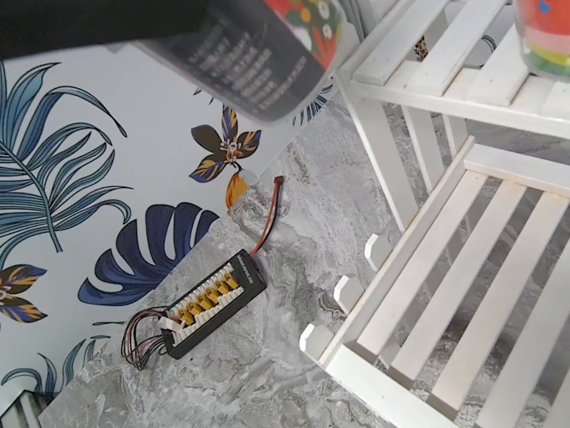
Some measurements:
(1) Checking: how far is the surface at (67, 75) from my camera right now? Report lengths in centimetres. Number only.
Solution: 54.8
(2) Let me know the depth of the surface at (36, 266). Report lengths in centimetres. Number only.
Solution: 59.6
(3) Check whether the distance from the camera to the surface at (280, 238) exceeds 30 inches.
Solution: No.
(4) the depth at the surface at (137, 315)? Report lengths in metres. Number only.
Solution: 0.563
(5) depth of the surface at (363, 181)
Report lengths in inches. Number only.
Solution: 22.1
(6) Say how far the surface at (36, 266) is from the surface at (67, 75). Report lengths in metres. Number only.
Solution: 0.229
